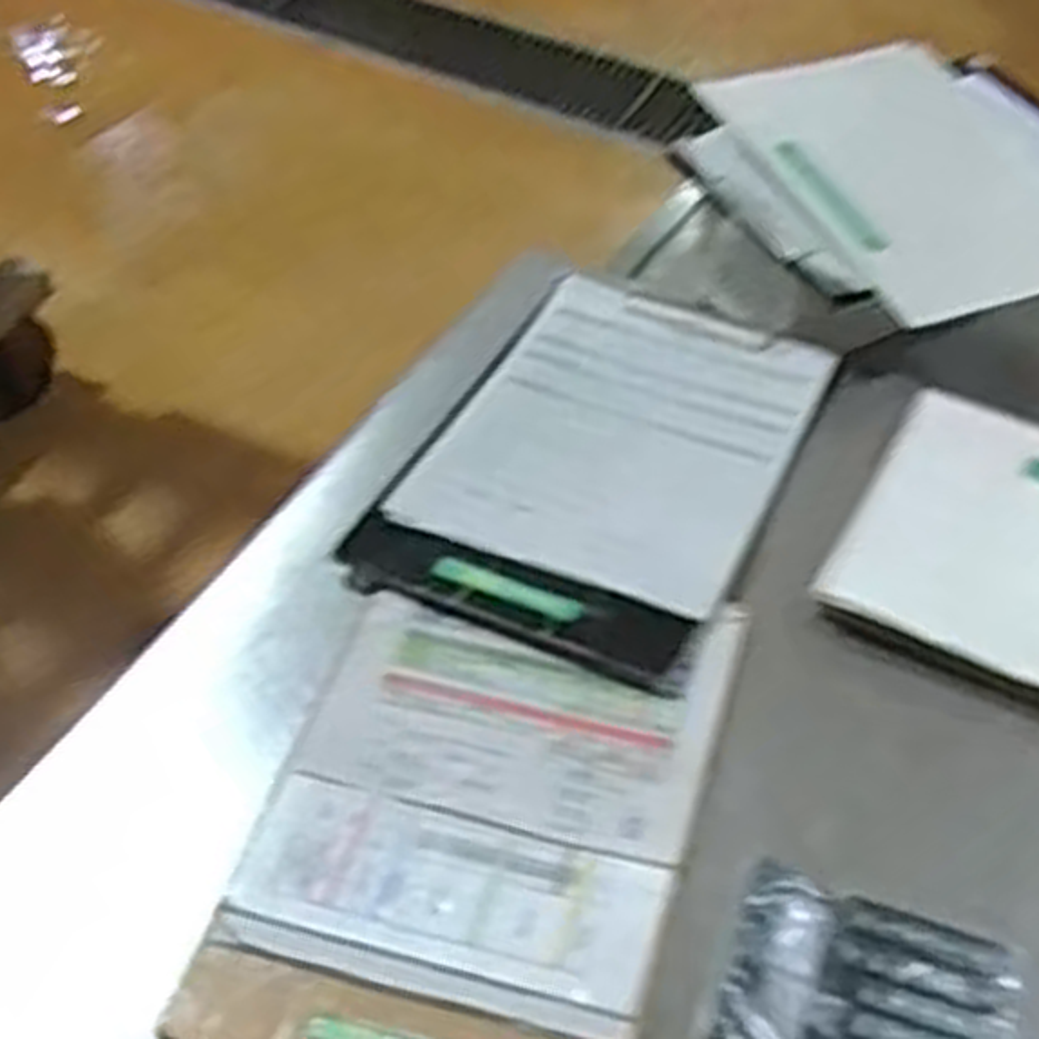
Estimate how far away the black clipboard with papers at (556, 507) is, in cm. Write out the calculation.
Edge pixels: (661, 300), (497, 632)
Real span ≈ 25.0 cm
Span in the image = √((661 − 497)² + (632 − 300)²) = 370 px
Focal length ≈ 1420 px
Depth = focal length × real span ÷ span in the image = 1420 × 25.0 ÷ 370 = 95.9 cm
